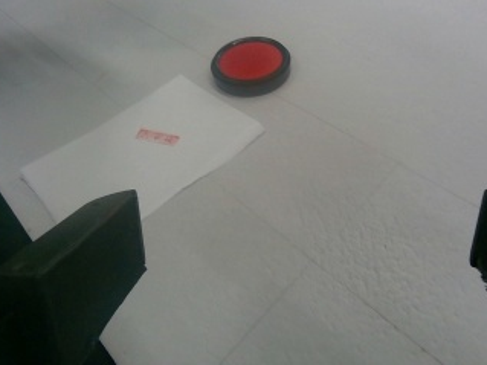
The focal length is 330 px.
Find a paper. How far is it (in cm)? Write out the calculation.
Position in the image: (180, 132)
Endpoints: (51, 211), (230, 106)
Size in pixels = √((230 - 51)² + (211 - 106)²) = 208 px
Real size ≈ 14.9 cm
Distance = focal length × real size / size in pixels = 330 × 14.9 / 208 = 23.6 cm
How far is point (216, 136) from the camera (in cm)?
25.2
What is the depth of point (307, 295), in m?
0.178
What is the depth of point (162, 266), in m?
0.195
